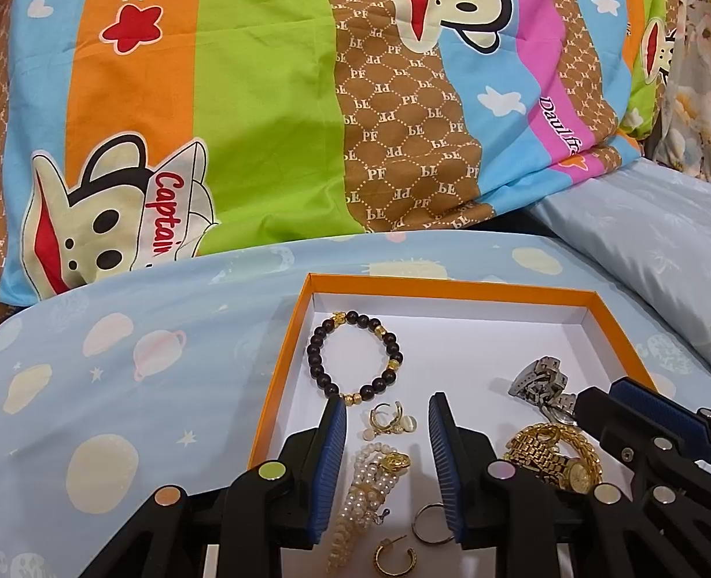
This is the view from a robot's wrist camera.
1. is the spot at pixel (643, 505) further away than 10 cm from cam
no
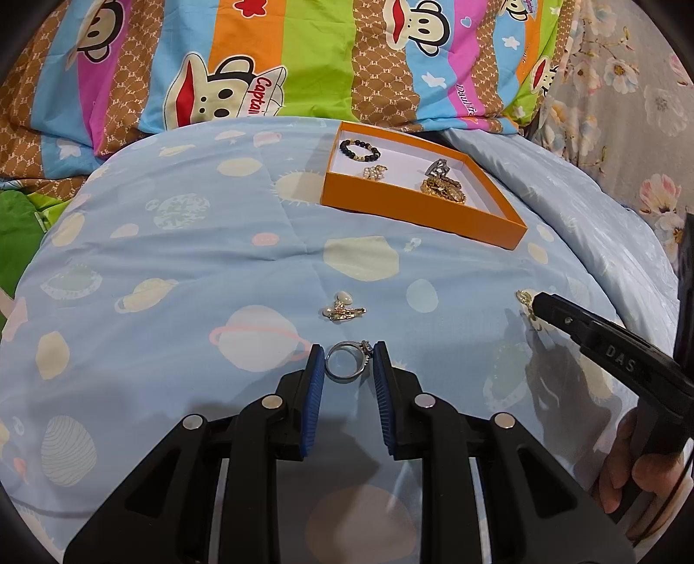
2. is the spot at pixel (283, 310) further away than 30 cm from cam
no
